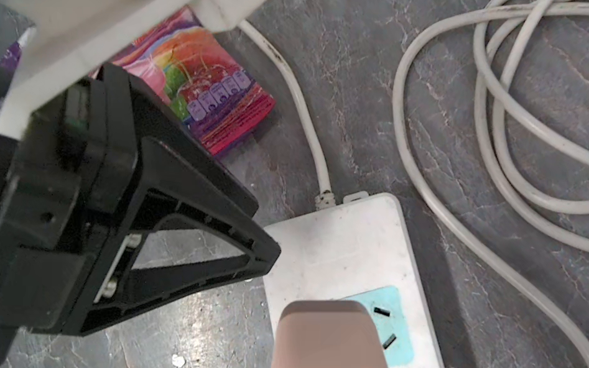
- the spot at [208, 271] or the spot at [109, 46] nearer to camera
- the spot at [109, 46]
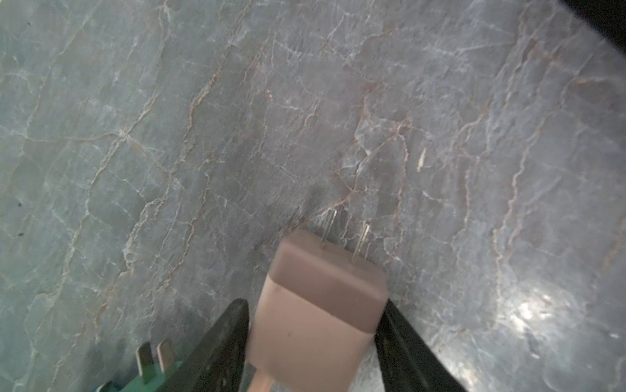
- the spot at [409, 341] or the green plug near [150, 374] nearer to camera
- the spot at [409, 341]
